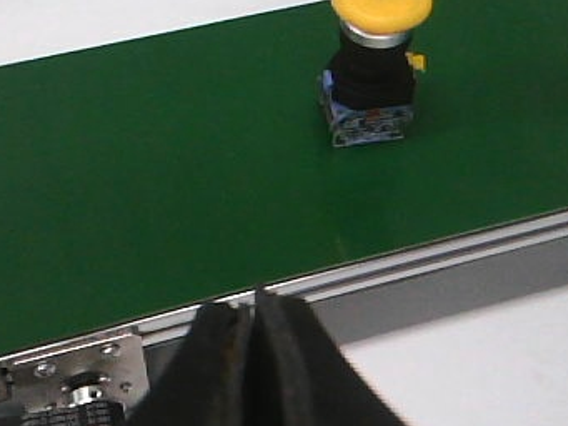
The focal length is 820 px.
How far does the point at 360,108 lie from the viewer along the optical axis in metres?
0.340

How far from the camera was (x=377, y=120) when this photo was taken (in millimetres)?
350

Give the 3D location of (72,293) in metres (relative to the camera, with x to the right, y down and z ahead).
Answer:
(-0.081, 0.031, 0.315)

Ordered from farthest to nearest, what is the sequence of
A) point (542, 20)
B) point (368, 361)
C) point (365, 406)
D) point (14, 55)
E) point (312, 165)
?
point (14, 55)
point (542, 20)
point (368, 361)
point (312, 165)
point (365, 406)

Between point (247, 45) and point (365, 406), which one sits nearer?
point (365, 406)

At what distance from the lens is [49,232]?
1.086 feet

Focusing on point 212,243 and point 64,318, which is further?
point 212,243

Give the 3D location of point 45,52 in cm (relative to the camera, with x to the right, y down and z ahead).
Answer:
(-14.3, -9.7, 48.5)

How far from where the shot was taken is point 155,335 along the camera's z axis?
12.43 inches

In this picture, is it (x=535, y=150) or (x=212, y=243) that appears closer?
(x=212, y=243)

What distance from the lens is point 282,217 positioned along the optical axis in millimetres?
338

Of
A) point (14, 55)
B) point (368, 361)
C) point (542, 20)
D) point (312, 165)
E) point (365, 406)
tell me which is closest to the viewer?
point (365, 406)

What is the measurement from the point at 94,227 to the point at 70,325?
1.77 inches

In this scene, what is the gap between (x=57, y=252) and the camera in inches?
12.83

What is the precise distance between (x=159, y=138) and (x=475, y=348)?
0.173 meters

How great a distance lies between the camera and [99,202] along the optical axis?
0.341 meters

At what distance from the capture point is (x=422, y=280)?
0.401 m

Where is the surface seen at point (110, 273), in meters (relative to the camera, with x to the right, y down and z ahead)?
(-0.068, 0.024, 0.321)

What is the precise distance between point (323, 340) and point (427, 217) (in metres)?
0.246

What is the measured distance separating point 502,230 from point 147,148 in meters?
0.154

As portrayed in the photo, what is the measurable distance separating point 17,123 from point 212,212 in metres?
0.101

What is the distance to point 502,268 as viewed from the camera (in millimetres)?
407

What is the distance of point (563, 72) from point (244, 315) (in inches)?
12.82
